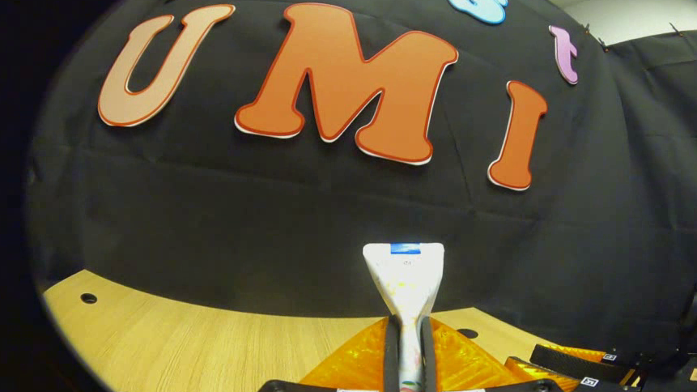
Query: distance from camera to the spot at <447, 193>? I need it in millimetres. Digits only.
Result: 525
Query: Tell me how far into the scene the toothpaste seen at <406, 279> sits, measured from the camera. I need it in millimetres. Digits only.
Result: 126
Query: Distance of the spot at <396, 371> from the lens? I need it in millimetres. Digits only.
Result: 76
